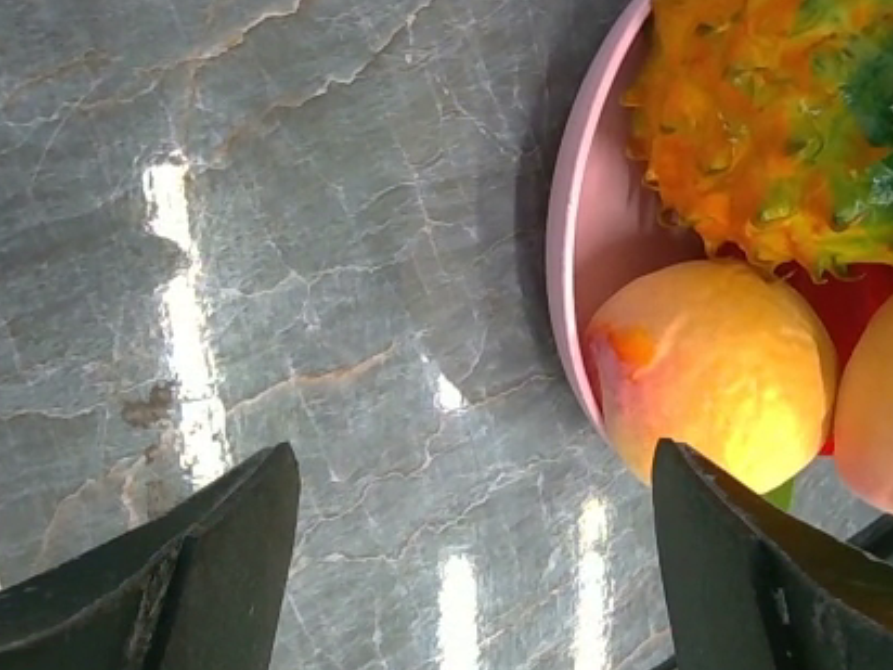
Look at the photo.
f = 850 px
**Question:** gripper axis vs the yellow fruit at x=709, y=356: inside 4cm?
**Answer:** no

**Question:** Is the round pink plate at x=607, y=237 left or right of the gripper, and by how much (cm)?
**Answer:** 4.4cm right

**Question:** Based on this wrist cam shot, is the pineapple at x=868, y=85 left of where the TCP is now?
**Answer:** no

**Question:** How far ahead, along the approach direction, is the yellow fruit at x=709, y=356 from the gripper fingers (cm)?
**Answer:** about 7.2cm

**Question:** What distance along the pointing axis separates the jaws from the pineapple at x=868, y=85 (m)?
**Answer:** about 0.089m

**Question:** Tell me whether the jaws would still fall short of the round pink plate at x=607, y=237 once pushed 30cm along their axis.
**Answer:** no

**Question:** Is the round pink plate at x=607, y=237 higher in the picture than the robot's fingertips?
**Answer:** yes

